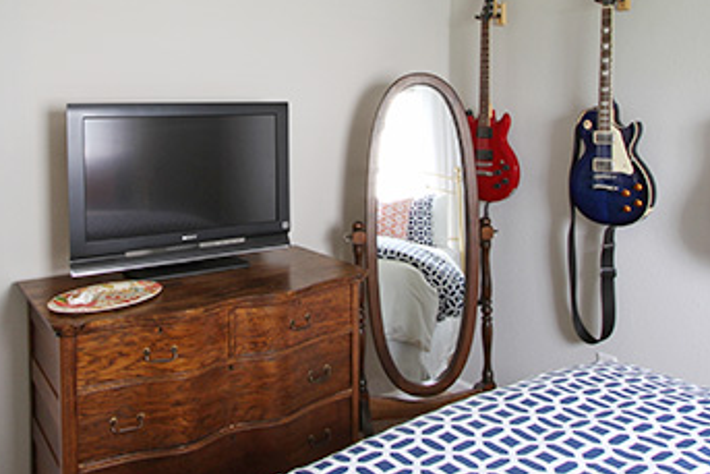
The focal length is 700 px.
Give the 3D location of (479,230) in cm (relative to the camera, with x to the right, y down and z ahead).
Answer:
(53, -4, 311)

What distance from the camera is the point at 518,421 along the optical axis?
1632 mm

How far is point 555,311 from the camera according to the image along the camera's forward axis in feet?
10.2

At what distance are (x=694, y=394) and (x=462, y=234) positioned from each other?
1.38 metres

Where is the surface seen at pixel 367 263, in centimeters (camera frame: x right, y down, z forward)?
(5, 10, 298)

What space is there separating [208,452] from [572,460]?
1168 millimetres

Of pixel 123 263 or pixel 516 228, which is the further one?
pixel 516 228

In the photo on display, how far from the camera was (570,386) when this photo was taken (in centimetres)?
184

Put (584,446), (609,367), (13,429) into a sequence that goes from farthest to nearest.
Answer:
(13,429), (609,367), (584,446)

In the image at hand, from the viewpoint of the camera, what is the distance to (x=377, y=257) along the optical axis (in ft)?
9.87

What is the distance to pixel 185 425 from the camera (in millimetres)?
2150

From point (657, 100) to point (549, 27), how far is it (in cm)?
57

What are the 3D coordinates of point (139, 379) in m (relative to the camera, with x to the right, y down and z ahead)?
(-0.62, 0.41, 2.05)

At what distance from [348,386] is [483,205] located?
1128mm

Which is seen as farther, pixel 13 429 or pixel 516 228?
pixel 516 228

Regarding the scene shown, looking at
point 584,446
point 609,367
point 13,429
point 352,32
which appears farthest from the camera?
point 352,32

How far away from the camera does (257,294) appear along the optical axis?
7.37 feet

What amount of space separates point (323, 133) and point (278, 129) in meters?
0.42

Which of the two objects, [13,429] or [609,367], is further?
[13,429]

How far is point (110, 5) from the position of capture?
235cm

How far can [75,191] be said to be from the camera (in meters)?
2.17

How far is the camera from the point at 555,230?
9.93ft

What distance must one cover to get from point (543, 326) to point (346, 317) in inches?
41.4
